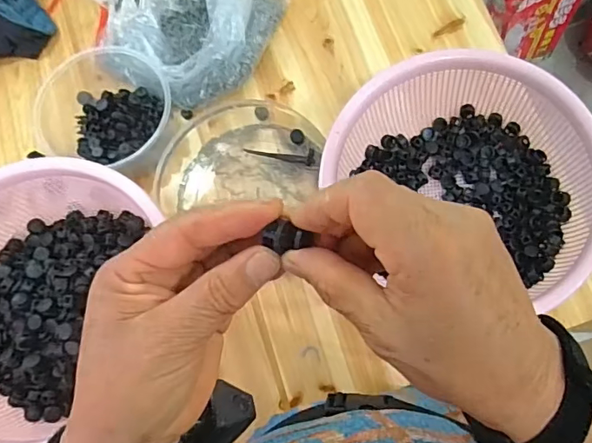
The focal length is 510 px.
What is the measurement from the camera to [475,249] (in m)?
0.175

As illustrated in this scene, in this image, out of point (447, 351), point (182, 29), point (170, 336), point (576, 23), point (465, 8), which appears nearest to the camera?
point (447, 351)

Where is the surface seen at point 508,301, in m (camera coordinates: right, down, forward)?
(0.081, 0.030, 0.180)

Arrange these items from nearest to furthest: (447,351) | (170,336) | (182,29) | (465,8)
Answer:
(447,351) → (170,336) → (465,8) → (182,29)

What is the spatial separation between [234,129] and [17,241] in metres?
0.275

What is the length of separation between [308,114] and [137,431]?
0.465 metres

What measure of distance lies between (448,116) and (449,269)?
45.1 cm

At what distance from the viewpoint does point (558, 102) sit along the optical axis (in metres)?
0.471

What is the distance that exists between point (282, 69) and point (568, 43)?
109.4 centimetres

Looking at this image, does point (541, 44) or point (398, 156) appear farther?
point (541, 44)

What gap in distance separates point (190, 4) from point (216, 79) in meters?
0.116

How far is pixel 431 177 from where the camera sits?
57.3 centimetres

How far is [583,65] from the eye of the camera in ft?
4.445

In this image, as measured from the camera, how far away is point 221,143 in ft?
2.118

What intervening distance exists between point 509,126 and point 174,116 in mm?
404

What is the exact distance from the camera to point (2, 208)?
676 millimetres

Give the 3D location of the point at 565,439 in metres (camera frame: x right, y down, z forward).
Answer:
(0.112, 0.090, 0.193)

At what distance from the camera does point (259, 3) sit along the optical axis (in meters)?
0.645

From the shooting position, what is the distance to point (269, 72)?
2.174ft

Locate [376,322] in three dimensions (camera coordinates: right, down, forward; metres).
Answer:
(0.033, 0.040, 0.198)

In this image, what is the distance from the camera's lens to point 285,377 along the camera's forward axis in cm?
56.4

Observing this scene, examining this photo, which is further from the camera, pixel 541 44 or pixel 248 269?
pixel 541 44

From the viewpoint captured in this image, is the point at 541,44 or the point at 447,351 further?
the point at 541,44
